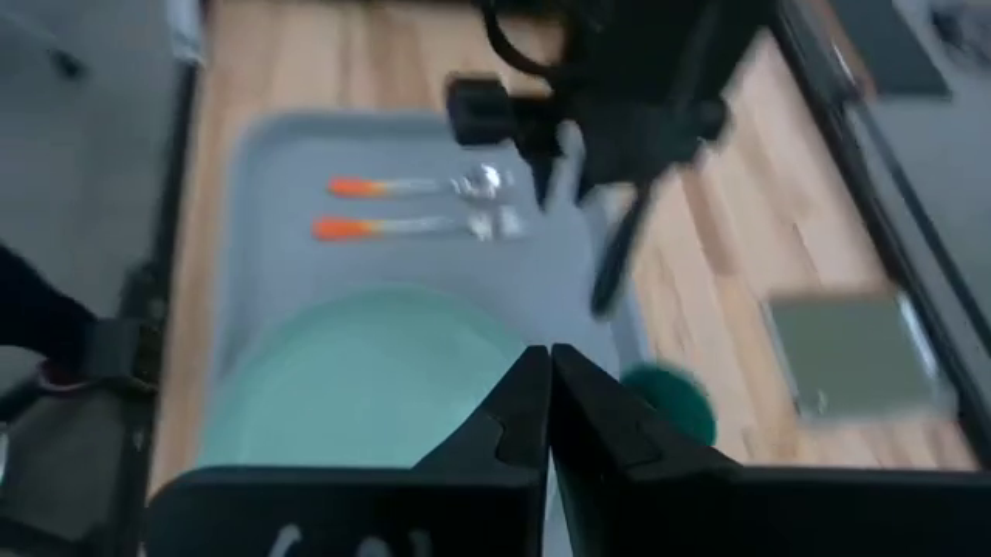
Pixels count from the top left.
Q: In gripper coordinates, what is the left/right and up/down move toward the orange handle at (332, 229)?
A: left by 0.171 m; down by 0.064 m
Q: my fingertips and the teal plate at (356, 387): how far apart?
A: around 0.323 m
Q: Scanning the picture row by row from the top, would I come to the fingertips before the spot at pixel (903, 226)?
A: nope
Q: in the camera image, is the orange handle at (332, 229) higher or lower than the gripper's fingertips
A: higher
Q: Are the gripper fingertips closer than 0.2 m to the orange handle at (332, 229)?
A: nope
